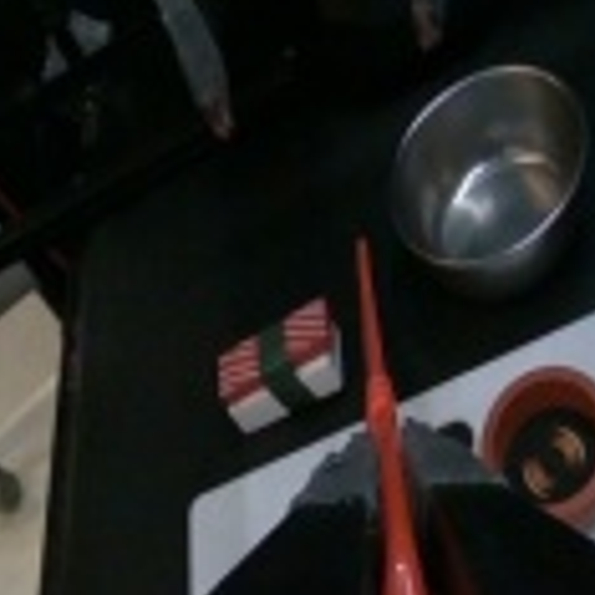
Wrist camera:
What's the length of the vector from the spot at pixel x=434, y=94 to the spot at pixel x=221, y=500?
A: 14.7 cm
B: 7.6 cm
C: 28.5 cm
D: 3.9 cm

C

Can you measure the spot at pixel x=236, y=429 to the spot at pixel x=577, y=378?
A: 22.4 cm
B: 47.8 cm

A

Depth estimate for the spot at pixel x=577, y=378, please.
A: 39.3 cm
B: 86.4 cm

A

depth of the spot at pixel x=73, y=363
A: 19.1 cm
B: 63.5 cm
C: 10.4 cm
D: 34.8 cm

B

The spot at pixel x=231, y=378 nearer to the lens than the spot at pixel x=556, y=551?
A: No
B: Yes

A

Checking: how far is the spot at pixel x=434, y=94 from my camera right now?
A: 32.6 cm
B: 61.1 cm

B

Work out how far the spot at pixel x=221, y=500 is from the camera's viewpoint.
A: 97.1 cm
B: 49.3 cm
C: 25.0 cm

B

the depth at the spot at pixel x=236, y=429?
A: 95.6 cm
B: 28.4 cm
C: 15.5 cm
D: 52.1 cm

D

